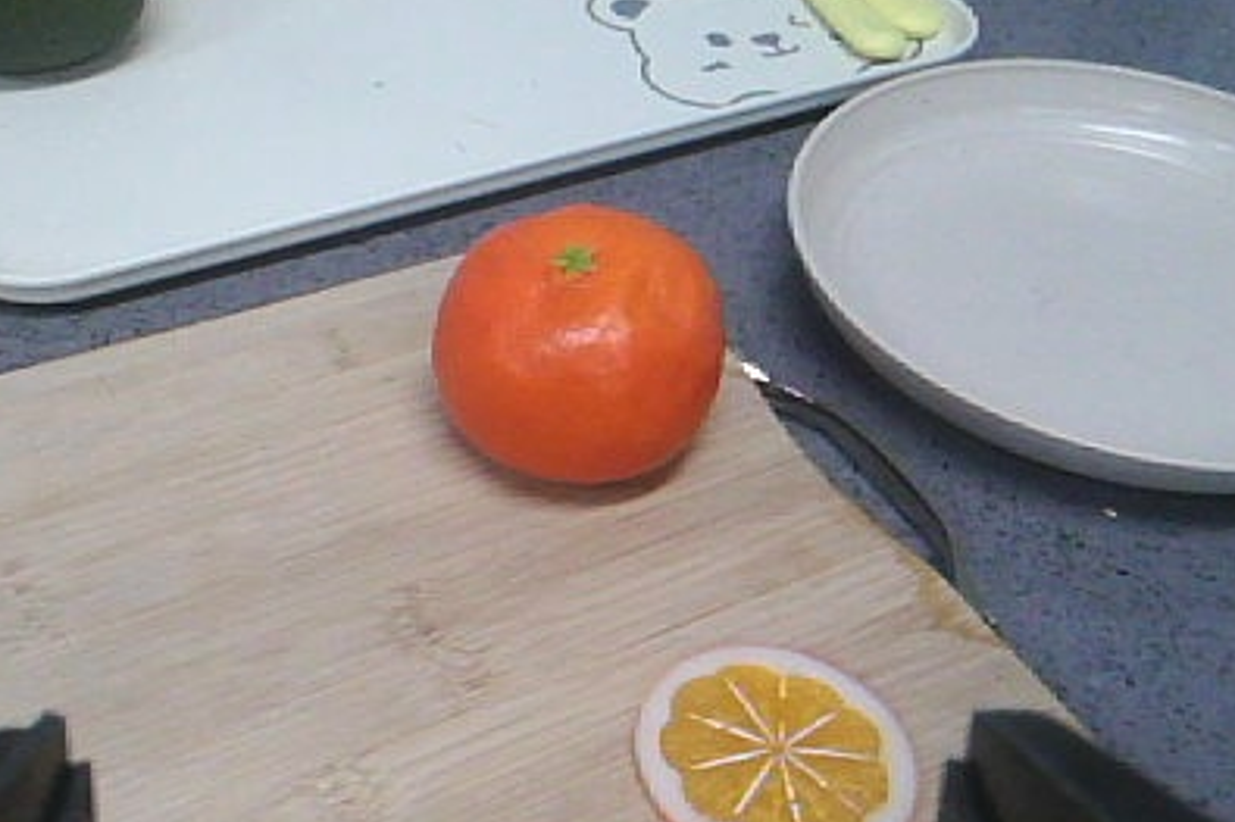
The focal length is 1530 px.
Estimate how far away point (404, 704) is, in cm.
32.9
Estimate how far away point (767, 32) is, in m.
0.576
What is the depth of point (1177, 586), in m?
0.386
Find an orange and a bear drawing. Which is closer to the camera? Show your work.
Orange: at (583, 310), depth ≈ 34.9 cm
Bear drawing: at (726, 42), depth ≈ 57.1 cm
Comparison: 34.9 < 57.1
Closer to the camera: orange
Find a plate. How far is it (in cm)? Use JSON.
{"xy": [1145, 279], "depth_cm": 47.4}
